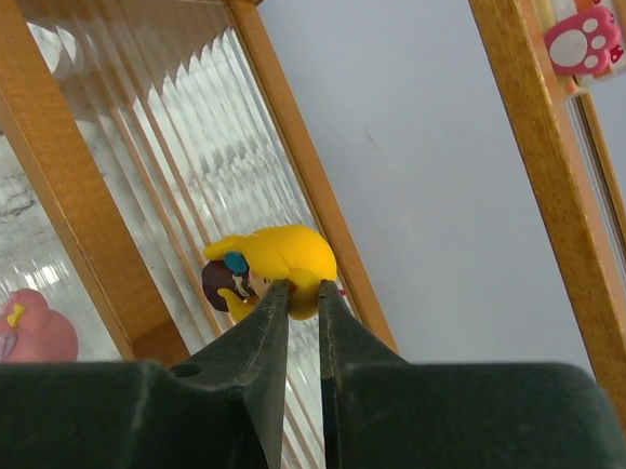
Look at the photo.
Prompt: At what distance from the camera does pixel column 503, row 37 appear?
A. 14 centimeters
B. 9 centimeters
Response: B

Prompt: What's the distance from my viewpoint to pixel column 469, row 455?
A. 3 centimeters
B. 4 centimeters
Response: A

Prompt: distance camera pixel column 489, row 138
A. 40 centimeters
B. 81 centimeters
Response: A

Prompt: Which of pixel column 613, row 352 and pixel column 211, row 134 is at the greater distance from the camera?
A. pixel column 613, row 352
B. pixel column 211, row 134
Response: B

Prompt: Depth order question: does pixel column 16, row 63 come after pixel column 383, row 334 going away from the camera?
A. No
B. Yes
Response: A

